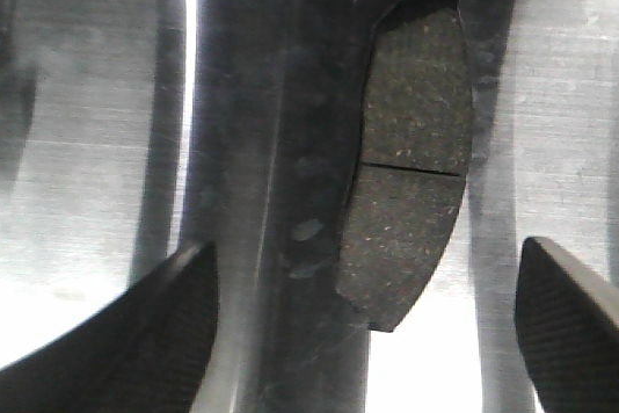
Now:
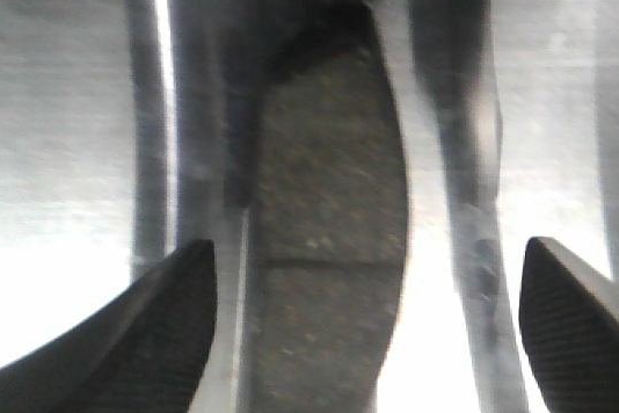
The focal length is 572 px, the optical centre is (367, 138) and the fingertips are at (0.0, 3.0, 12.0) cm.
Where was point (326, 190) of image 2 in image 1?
[414, 112]
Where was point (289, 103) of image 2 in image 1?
[397, 44]
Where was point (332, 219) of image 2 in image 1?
[415, 135]
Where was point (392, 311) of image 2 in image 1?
[452, 214]
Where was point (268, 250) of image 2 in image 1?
[364, 155]
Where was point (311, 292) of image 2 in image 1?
[392, 191]
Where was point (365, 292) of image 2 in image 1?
[433, 195]
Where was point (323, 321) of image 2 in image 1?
[398, 216]
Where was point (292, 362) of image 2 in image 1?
[370, 248]
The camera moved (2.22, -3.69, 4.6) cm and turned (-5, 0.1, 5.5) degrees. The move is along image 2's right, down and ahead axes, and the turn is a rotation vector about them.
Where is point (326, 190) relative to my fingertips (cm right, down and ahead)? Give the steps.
Same point in image 1: (414, 112)
Lens distortion: small
With the camera's turn undone = (414, 112) rotated by (5, -0.1, -5.5) degrees = (408, 57)
Disparity in y = 57 − 190 = -133 px
Pixels from centre = 57 − 138 = -81 px
Depth = (focal length × move down − pixels from centre × move ahead) ÷ disparity = (572 × (-3.69) − (-81) × 4.6) ÷ (-133) = (-2110.68 − (-372.6)) ÷ (-133) = -1738.08 ÷ (-133) = 13.1 cm
Right of the camera = (x − centre x) × depth ÷ focal length = (326 − 367) × 13.1 ÷ 572 = -0.9 cm
Down from the camera = (y − centre y) × depth ÷ focal length = (190 − 138) × 13.1 ÷ 572 = 1.2 cm
From the fingertips = (right, down, depth) − fingertips = (-0.9, 1.2, 13.1) − (0.0, 3.0, 12.0) = (-0.9, -1.8, 1.1) cm
Between the fingers? no
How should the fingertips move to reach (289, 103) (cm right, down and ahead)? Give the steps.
Same point in image 1: (397, 44)
Lens distortion: small
With the camera's turn undone = (397, 44) rotated by (5, -0.1, -5.5) degrees = (385, -11)
Disparity in y = -11 − 103 = -114 px
Pixels from centre = -11 − 138 = -149 px
Depth = (focal length × move down − pixels from centre × move ahead) ÷ disparity = (572 × (-3.69) − (-149) × 4.6) ÷ (-114) = (-2110.68 − (-685.4)) ÷ (-114) = -1425.28 ÷ (-114) = 12.5 cm
Right of the camera = (x − centre x) × depth ÷ focal length = (289 − 367) × 12.5 ÷ 572 = -1.7 cm
Down from the camera = (y − centre y) × depth ÷ focal length = (103 − 138) × 12.5 ÷ 572 = -0.8 cm
From the fingertips = (right, down, depth) − fingertips = (-1.7, -0.8, 12.5) − (0.0, 3.0, 12.0) = (-1.7, -3.8, 0.5) cm
Between the fingers? no
